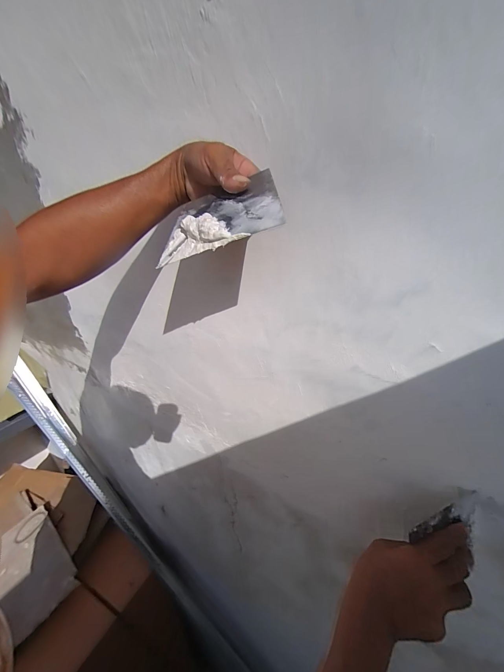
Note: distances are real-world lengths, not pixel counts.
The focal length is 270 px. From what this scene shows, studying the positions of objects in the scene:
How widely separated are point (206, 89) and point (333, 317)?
0.307 m

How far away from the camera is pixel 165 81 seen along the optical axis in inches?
13.32

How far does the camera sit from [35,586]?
1002 mm

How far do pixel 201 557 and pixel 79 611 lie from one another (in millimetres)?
461

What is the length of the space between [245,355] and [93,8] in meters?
0.490

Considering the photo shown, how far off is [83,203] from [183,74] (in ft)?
0.632

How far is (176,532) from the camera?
1132mm

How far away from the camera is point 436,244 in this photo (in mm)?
268

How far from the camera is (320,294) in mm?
336

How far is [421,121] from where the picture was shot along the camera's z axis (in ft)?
0.804

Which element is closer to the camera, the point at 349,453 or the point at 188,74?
the point at 188,74

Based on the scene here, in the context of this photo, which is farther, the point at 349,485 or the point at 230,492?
the point at 230,492

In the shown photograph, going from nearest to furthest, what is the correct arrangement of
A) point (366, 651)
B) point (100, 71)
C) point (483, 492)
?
point (366, 651) → point (483, 492) → point (100, 71)

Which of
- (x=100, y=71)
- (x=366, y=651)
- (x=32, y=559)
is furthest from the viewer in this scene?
(x=32, y=559)

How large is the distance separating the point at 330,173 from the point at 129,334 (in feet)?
1.775

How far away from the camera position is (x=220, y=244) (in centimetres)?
26.4

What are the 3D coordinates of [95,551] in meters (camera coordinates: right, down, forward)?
(-0.639, 0.881, 1.100)

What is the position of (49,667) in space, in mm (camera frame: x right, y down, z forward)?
(-662, 1084, 881)

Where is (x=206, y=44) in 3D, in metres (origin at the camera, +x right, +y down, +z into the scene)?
(-0.048, -0.309, 0.286)

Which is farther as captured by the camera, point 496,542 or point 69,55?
point 69,55

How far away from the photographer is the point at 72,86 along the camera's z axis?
16.71 inches

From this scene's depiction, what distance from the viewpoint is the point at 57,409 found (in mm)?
1240

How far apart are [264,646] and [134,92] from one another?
175.6 centimetres
